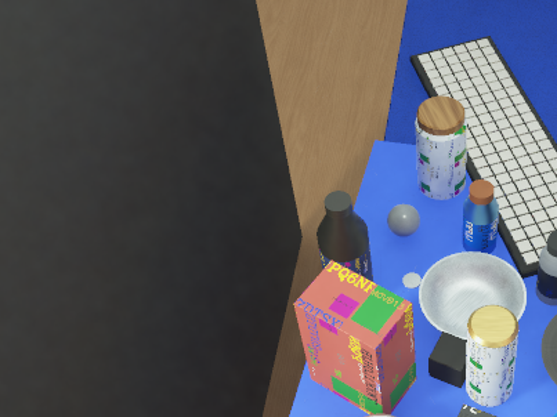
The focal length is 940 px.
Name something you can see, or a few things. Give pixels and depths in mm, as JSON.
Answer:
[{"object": "bottle", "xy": [480, 217], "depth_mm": 1114}]

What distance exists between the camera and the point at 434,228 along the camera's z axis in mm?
1210

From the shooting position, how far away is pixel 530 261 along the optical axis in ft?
3.720

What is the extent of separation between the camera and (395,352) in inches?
38.42

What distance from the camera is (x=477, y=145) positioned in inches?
50.15
